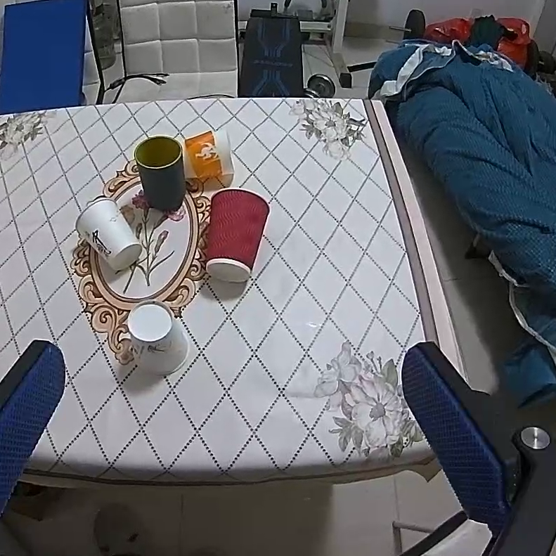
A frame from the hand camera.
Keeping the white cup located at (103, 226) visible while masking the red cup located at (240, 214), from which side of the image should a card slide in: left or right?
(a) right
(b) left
a
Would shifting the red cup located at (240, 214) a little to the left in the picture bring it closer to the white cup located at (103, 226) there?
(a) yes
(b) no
a
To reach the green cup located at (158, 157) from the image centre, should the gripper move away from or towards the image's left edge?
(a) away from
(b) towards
b
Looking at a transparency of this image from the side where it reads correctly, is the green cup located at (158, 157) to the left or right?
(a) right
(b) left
b
